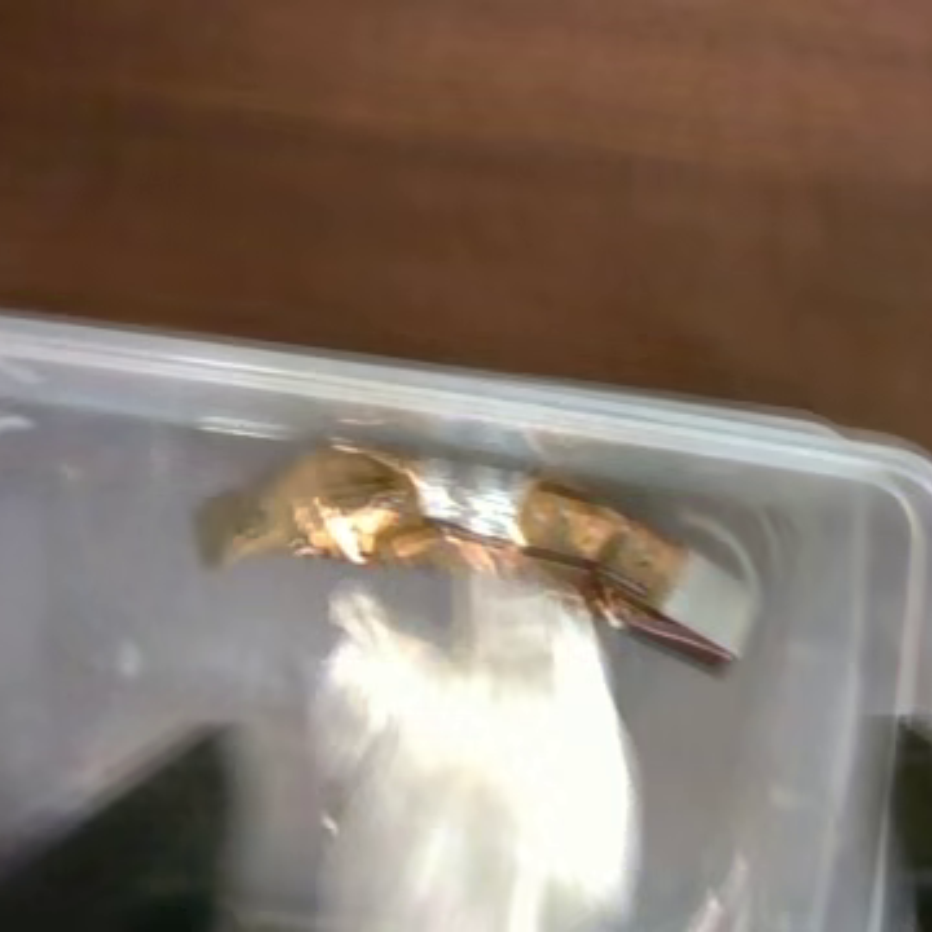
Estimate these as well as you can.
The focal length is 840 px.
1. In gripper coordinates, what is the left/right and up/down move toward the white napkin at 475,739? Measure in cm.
You'd move 2.8 centimetres left and 12.1 centimetres down.
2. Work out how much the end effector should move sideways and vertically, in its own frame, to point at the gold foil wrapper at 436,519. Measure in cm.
It's 3.7 centimetres left and 4.8 centimetres down.
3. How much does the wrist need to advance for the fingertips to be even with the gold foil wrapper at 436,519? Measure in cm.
It's 14.1 centimetres.
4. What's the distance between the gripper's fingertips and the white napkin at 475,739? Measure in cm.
Close to 17.9 centimetres.
